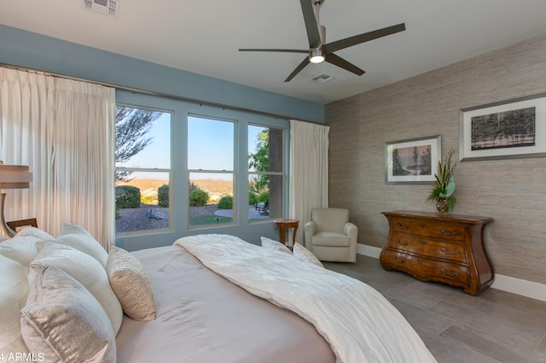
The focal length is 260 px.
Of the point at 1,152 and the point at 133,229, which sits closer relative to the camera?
the point at 1,152

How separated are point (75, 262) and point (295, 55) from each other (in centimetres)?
315

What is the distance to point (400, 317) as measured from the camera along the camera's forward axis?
4.84 ft

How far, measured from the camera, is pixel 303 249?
2.19 metres

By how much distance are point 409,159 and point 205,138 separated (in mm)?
3274

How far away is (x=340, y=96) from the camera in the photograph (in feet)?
16.5

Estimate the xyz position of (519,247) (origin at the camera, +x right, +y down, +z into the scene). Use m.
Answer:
(2.89, 0.78, 3.11)

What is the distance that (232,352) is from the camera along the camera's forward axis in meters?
1.02

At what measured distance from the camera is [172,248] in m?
2.49

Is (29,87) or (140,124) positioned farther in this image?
(140,124)

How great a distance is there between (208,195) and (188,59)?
1.98 m

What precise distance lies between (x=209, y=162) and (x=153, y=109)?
3.62ft

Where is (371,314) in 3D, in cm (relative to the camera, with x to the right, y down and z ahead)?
(52, 70, 138)

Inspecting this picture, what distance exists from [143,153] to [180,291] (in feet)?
8.64

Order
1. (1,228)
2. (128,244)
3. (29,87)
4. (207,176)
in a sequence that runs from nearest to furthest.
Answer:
(1,228) < (29,87) < (128,244) < (207,176)

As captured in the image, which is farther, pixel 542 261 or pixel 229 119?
pixel 229 119

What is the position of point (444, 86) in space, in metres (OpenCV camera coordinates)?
(2.45, -1.36, 3.77)

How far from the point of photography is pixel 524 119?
10.2 feet

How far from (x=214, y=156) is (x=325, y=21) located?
97.3 inches

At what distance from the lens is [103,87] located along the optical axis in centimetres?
313

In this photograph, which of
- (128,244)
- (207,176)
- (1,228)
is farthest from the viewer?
(207,176)

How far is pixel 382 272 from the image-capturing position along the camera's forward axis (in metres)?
3.80

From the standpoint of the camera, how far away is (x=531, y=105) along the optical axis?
10.0ft
